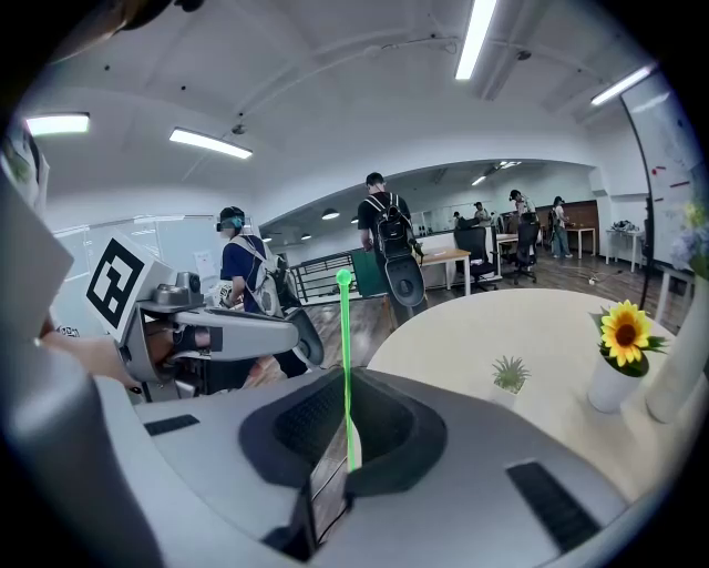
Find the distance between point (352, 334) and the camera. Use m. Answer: around 2.034 m
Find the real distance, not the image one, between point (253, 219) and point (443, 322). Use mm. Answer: around 4061 mm
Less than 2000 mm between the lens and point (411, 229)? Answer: yes
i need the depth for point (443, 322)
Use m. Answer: around 0.534 m
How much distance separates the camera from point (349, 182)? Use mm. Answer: around 2642 mm
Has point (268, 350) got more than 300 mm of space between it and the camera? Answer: no
